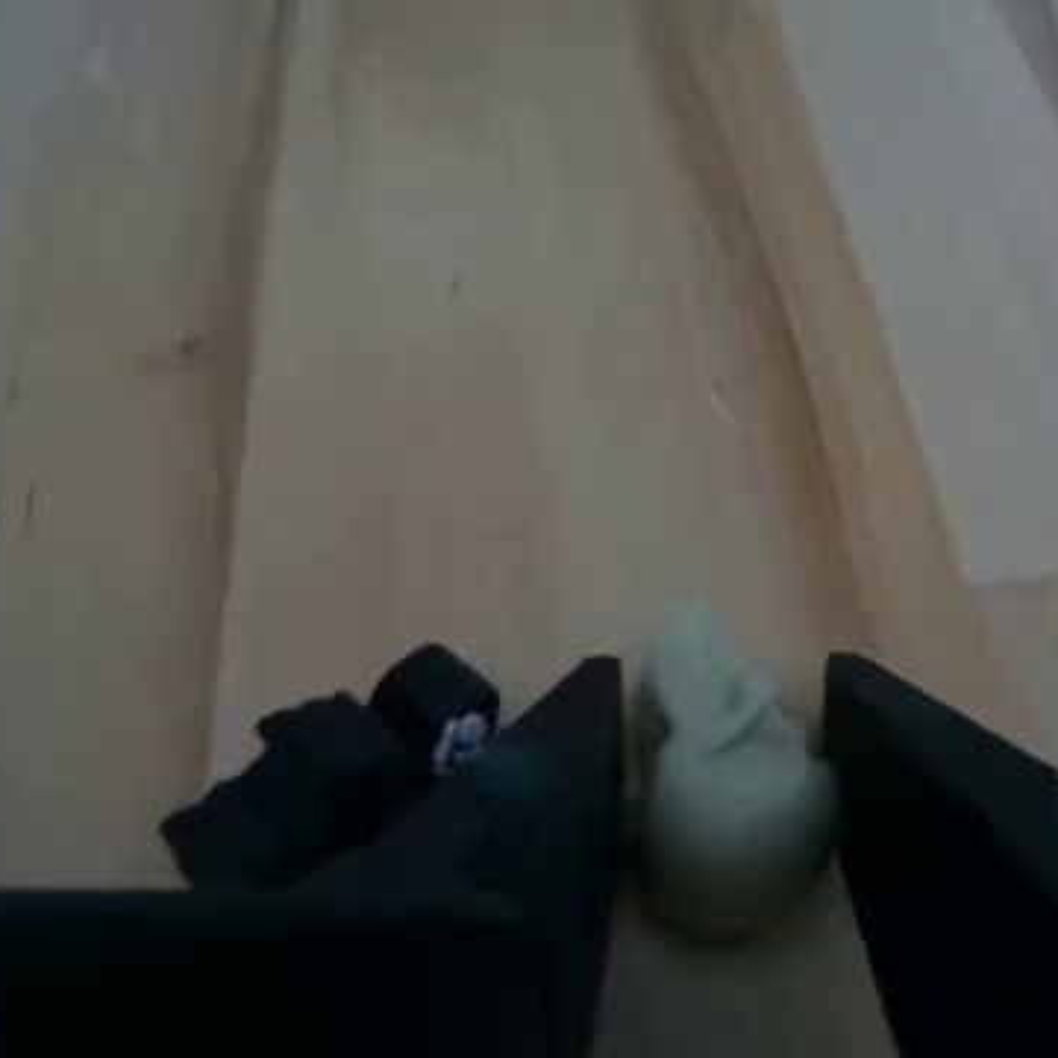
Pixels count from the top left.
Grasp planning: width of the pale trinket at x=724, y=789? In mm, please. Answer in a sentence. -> For the pale trinket at x=724, y=789, the width is 20 mm.
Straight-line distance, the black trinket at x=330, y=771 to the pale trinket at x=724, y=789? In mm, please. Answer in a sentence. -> The actual distance between the black trinket at x=330, y=771 and the pale trinket at x=724, y=789 is close to 39 mm.
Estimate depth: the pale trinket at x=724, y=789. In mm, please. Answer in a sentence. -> The pale trinket at x=724, y=789 appears at a camera distance of 94 mm.
